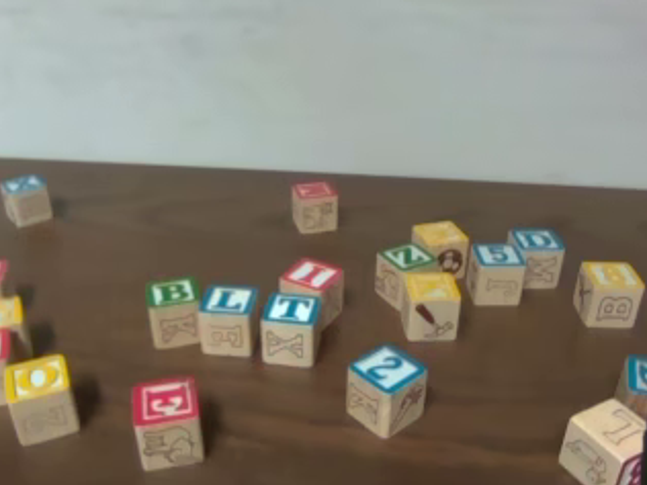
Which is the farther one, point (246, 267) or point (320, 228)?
point (320, 228)

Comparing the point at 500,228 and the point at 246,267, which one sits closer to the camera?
the point at 246,267

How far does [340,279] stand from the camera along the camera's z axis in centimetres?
41.4

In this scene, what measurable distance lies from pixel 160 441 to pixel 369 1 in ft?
1.329

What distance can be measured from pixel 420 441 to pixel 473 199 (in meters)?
0.296

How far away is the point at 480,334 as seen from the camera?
41.0 cm

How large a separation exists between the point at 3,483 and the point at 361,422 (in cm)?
17.5

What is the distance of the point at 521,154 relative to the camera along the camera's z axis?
0.604m

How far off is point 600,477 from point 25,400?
269 millimetres

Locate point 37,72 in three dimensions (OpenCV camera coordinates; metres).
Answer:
(-0.268, -0.159, 0.622)

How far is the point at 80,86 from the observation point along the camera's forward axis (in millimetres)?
622

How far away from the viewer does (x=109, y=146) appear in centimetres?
64.6

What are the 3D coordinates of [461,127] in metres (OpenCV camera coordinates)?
(0.122, -0.101, 0.598)

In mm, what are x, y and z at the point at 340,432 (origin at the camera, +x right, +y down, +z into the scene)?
(9, 97, 333)

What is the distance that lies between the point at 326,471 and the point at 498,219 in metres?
0.304

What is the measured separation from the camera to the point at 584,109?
0.579m

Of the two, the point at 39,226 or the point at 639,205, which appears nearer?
the point at 39,226

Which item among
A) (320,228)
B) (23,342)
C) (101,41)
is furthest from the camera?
(101,41)

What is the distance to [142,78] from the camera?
2.009ft

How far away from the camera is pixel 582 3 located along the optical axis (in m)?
0.541

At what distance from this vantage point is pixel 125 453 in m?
0.318

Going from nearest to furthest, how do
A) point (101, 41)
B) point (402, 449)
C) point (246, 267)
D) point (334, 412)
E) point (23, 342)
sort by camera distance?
1. point (402, 449)
2. point (334, 412)
3. point (23, 342)
4. point (246, 267)
5. point (101, 41)

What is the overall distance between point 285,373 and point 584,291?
196 millimetres
